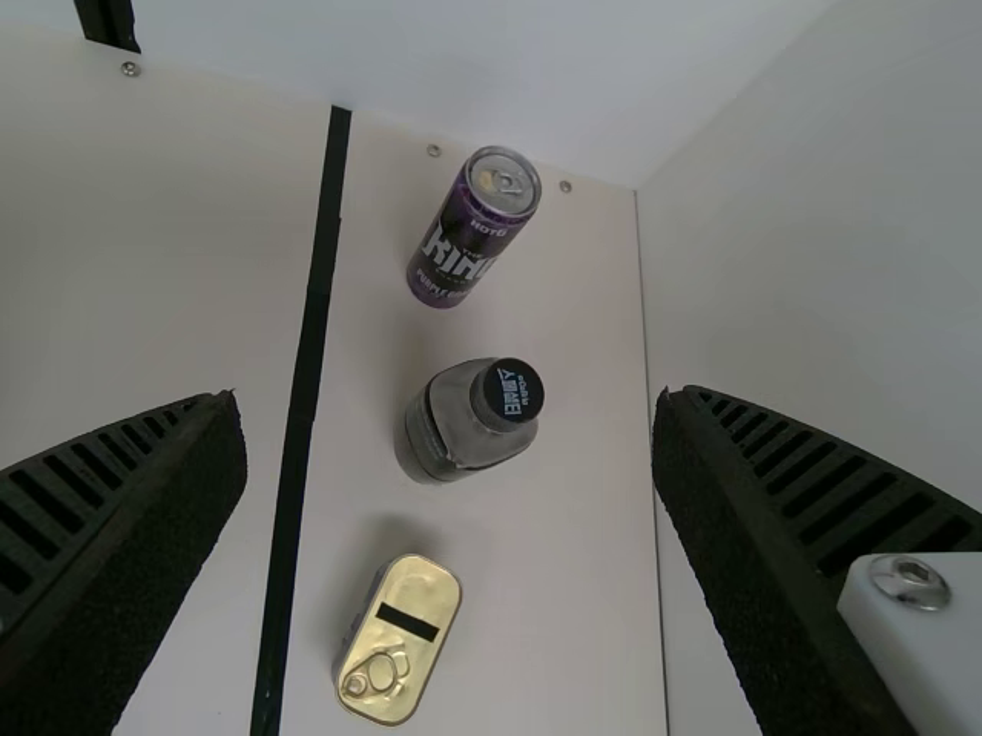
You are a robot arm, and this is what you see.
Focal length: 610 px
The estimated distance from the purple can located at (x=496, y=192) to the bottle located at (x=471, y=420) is 6 in.
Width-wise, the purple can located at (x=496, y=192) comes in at 2 in.
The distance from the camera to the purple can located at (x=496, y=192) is 16 in.
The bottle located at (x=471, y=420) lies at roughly 14 in from the camera.
